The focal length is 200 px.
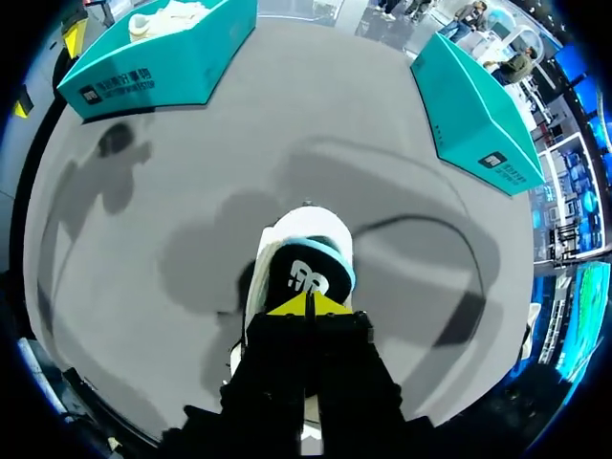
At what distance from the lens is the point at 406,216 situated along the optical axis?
0.272 meters

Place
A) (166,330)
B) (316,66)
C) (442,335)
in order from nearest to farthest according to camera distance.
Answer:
(166,330), (442,335), (316,66)

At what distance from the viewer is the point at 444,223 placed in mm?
286

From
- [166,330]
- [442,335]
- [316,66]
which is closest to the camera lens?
[166,330]

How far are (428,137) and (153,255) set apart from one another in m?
0.486

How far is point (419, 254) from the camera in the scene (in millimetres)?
265

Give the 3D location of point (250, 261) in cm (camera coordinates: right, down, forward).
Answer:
(-6.8, 4.6, 22.0)

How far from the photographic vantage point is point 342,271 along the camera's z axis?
0.388ft

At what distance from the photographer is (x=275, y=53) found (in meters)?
0.293

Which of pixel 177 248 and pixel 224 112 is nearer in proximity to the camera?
pixel 177 248

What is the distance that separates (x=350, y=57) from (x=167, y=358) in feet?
2.019

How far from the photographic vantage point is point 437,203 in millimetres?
291

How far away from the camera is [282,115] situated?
0.871ft

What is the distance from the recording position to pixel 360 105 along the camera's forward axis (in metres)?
0.297

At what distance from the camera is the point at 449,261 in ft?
0.905

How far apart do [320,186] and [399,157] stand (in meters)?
0.145

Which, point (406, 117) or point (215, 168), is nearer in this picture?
point (215, 168)

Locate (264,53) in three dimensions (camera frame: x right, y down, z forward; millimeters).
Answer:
(-90, -327, 288)

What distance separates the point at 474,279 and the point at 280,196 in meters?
0.384

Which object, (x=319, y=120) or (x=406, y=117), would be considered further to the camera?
(x=406, y=117)

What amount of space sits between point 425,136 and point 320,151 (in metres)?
0.220

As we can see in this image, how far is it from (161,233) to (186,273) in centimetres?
6.1

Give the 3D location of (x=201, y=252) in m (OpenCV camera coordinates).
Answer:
(-0.127, 0.038, 0.210)
